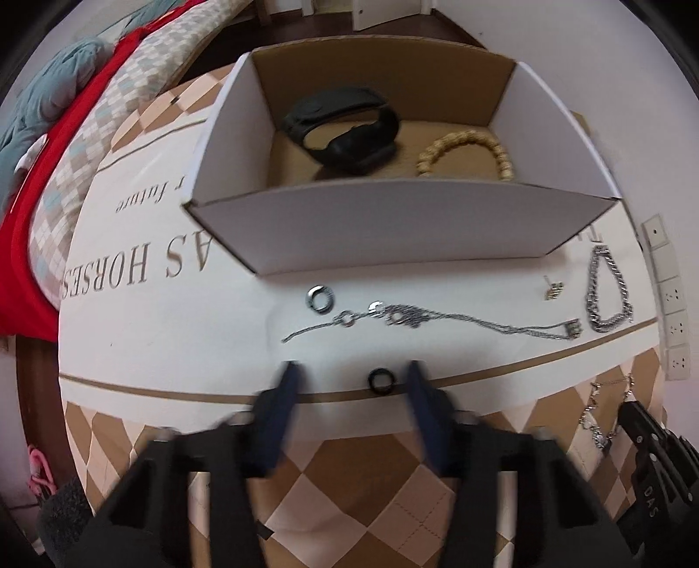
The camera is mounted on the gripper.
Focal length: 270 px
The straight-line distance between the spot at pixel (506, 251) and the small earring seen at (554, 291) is 4.7 cm.
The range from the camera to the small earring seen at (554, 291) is 13.4 cm.
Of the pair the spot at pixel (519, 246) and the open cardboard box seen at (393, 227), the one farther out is the spot at pixel (519, 246).
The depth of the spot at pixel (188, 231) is 15.2 cm.
